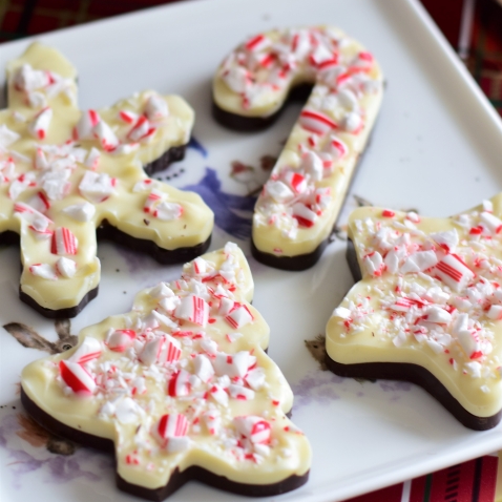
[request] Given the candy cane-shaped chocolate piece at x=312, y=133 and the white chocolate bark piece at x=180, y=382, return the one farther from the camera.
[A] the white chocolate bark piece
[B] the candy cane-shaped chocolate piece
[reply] [B]
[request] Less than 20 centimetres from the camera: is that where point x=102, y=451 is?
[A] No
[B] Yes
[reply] [A]
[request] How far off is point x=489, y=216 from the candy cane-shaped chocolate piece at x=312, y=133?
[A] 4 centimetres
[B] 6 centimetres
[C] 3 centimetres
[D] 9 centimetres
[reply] [B]
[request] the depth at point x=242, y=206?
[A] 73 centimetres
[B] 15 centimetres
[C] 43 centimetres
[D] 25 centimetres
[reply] [C]
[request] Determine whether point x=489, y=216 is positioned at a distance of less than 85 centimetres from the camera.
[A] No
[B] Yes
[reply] [B]
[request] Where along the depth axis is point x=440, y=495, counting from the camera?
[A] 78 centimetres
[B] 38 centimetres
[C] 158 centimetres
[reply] [B]
